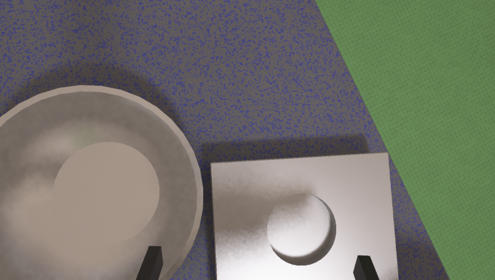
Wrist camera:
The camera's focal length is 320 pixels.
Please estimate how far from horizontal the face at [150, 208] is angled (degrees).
0°

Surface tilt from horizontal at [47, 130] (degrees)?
55°

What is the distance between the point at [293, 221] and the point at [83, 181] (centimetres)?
12.0 cm

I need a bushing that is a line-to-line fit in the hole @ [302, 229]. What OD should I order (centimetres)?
3.9 cm

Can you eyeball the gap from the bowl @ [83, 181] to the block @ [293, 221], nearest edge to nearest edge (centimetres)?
0.8 cm

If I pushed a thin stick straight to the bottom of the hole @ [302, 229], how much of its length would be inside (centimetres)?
0.7 cm

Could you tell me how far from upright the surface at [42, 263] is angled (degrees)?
35°

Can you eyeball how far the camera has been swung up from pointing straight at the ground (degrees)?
8°

